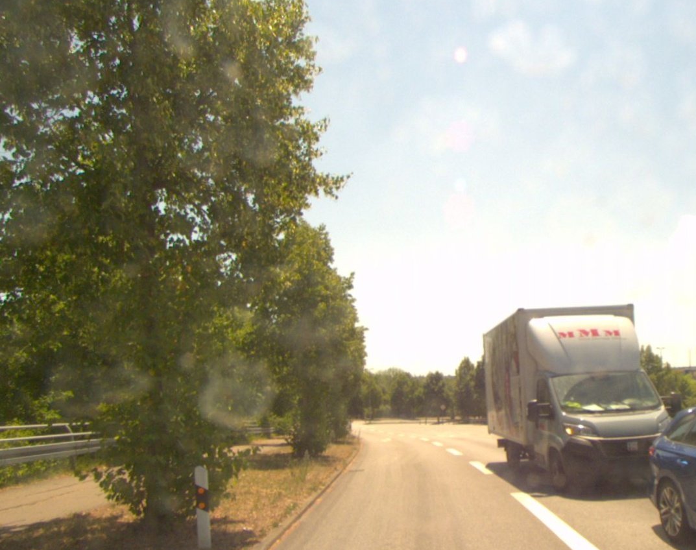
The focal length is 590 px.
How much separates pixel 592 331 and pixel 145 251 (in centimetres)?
741

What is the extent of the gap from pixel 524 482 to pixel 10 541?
835 centimetres

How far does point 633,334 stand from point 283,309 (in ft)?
34.9

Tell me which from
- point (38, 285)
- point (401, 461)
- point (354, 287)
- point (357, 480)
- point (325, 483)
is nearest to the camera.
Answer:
point (38, 285)

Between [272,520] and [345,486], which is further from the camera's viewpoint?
[345,486]

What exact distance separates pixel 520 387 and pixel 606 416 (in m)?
1.97

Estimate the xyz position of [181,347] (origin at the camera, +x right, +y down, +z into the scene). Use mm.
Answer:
(-1831, 874, 7233)

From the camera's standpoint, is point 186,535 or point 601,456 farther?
point 601,456

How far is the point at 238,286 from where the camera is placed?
317 inches

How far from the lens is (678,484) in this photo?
497cm

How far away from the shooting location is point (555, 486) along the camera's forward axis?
8.75 metres

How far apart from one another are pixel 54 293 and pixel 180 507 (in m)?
2.80

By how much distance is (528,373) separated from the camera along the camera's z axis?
10.7m

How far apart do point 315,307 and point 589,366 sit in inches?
379

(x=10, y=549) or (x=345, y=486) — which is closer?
(x=10, y=549)

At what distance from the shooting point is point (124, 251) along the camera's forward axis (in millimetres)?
7112

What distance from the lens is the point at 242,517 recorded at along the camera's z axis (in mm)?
8494

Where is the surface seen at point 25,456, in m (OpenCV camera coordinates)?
(-6.21, 3.66, 12.55)

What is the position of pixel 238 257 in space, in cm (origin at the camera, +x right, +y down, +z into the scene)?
(-131, -16, 819)

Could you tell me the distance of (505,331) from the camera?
39.2 feet

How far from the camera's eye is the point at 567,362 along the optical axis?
9834 mm

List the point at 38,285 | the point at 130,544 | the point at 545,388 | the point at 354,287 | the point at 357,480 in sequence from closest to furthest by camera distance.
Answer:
the point at 130,544
the point at 38,285
the point at 545,388
the point at 357,480
the point at 354,287

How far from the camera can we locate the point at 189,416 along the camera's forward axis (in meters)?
6.78
